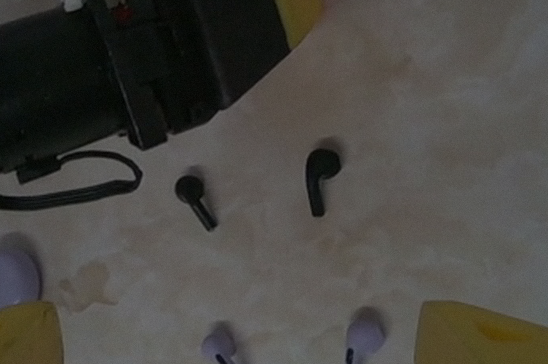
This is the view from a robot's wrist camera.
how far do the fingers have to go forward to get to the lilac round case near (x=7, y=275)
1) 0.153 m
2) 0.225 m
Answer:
2) 0.225 m
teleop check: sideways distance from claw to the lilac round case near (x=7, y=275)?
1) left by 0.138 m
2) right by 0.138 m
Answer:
1) left by 0.138 m
